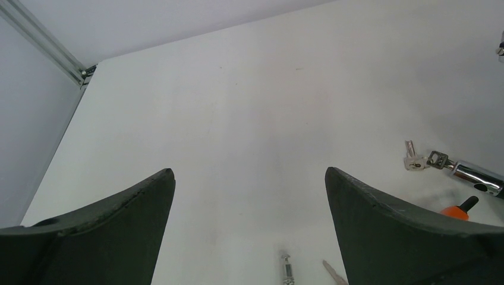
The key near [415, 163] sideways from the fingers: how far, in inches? 7.4 inches right
